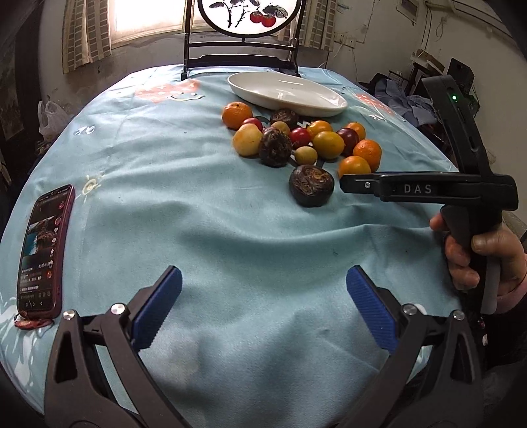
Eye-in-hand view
Q1. For a 7.9 cm opening, is the dark brown fruit at (312, 184) narrow enough? Return JSON.
A1. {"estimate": true}

Q2. Which of the dark brown fruit at (312, 184) and the white plate is the camera farther from? Return JSON.
A2. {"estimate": "white plate"}

Q3. Need depth of the small orange fruit at (366, 149) from the camera. I need it in cm. Return JSON.
A3. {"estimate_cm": 22.4}

